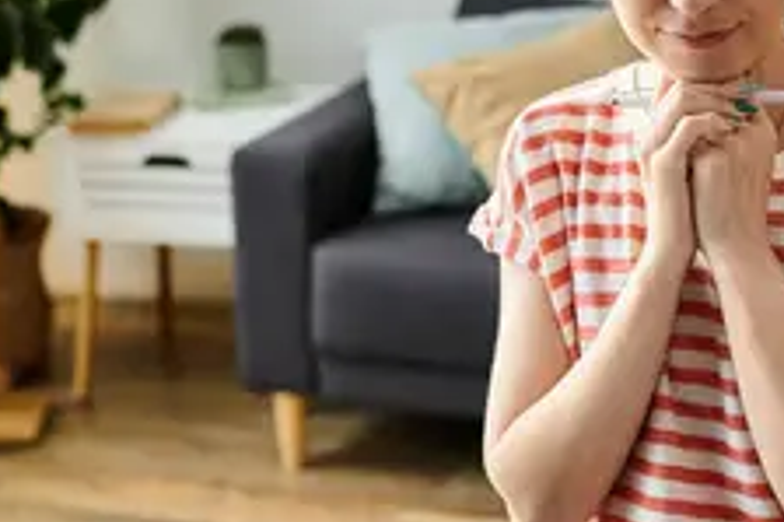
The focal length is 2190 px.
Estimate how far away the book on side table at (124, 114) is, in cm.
390.2
